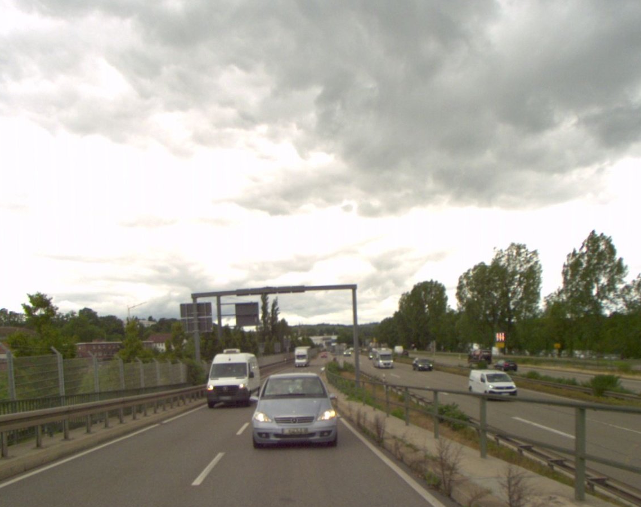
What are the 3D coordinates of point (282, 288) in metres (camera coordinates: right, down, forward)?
(-2.72, 2.41, 35.32)

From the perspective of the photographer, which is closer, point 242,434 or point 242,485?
point 242,485

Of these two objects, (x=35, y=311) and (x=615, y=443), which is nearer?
(x=35, y=311)

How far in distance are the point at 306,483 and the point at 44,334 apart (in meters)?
12.1

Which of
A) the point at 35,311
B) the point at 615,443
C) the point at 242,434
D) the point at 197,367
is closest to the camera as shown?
the point at 242,434

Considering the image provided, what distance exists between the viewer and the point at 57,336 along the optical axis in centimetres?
1629

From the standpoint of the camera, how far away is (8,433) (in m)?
8.47

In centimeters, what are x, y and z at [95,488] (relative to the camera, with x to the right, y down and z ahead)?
(-351, 355, 711)

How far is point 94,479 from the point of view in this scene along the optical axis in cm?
771

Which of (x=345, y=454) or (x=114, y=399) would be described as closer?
(x=345, y=454)

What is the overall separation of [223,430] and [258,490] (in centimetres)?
813

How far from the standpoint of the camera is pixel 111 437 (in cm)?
1228

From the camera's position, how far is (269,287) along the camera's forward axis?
36.0 metres

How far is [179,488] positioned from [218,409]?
1595cm

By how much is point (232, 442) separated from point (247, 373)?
468 inches

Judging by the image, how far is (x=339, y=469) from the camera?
8223 millimetres

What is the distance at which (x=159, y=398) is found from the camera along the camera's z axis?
19012 mm

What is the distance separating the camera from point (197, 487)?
7035mm

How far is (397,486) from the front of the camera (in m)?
6.88

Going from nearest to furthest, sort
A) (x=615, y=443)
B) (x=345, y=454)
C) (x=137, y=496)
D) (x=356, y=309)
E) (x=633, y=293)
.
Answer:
(x=137, y=496), (x=345, y=454), (x=615, y=443), (x=356, y=309), (x=633, y=293)

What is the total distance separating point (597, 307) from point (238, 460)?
3315 inches

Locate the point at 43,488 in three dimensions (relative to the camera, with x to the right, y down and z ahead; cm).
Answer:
(-440, 359, 718)

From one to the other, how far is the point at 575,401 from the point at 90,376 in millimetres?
30107
